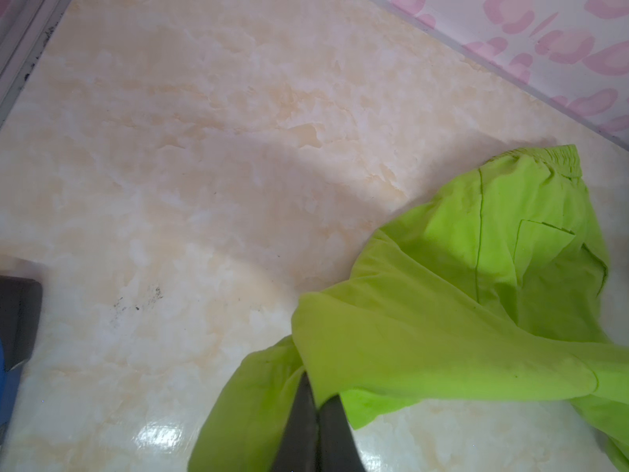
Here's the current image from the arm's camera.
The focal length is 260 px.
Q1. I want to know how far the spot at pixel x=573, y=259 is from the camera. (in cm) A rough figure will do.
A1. The depth is 38cm.

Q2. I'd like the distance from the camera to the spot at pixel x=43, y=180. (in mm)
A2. 243mm from the camera.

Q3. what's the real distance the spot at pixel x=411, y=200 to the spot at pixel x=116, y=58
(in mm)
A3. Around 361mm.

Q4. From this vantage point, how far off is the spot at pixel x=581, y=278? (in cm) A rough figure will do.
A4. Estimated at 37cm.

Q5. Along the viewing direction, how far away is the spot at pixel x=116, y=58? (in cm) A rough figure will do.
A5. Maybe 27cm.

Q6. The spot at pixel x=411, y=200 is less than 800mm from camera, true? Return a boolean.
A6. True

